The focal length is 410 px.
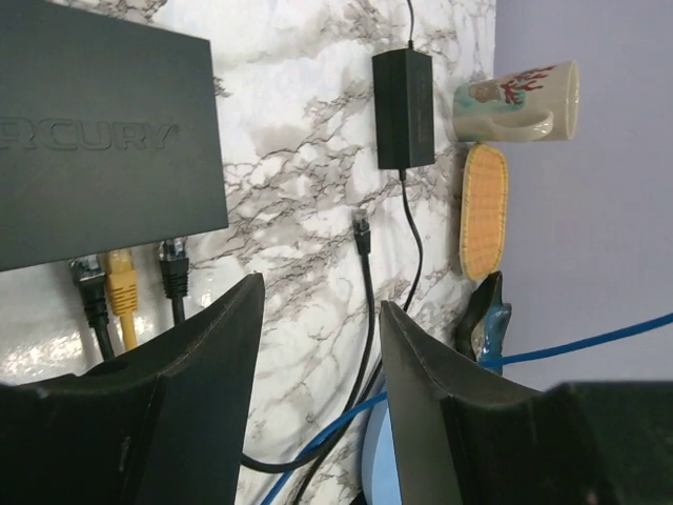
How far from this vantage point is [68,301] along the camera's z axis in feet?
0.629

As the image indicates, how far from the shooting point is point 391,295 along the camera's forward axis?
449mm

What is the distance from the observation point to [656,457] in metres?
0.030

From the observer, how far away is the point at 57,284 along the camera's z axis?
0.615ft

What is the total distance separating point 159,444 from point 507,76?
1.878 ft

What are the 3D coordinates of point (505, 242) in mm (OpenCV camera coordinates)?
(298, -27, 736)

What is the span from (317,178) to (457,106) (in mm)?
303

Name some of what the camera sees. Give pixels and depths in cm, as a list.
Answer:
- yellow plug (122, 282): 19.4 cm
- switch (95, 137): 17.1 cm

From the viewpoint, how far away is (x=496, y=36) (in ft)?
2.280

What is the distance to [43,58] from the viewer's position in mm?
155

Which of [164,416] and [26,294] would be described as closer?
[164,416]

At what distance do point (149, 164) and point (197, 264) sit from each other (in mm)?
73

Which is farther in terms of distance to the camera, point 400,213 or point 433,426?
point 400,213

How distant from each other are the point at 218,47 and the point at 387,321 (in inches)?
8.19

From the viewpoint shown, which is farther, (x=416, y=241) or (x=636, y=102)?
(x=636, y=102)

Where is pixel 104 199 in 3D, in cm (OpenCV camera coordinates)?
(-10.1, -2.5, 17.7)

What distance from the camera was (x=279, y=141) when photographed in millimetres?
293

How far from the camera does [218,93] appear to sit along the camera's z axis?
24.8 centimetres
